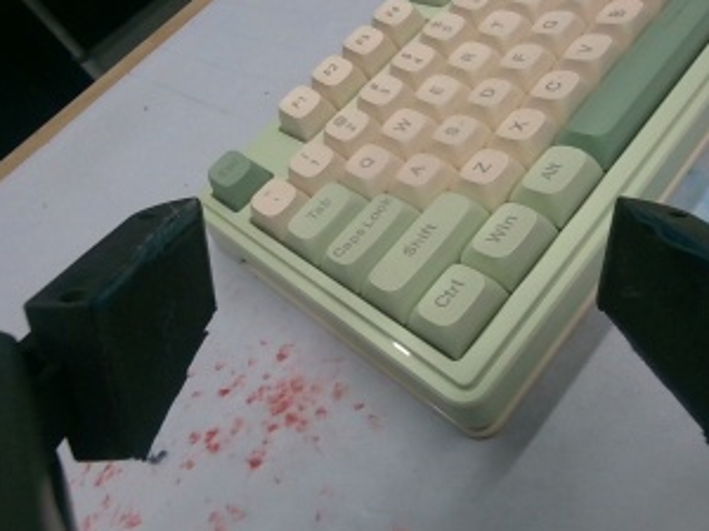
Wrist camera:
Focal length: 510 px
How far away from the viewer does the keyboard at (447, 180) sit, in inches? Roughly is fine. 6
How far off is the point at (516, 211) from the keyboard at (447, 180), in inches? Roughly is fine. 1
What's the as-the-crow-flies distance from the point at (81, 128) to the point at (497, 168), in inches? Roughly is fine. 13
distance the point at (360, 263) and the point at (239, 409)
(in inches) Roughly is fine. 3
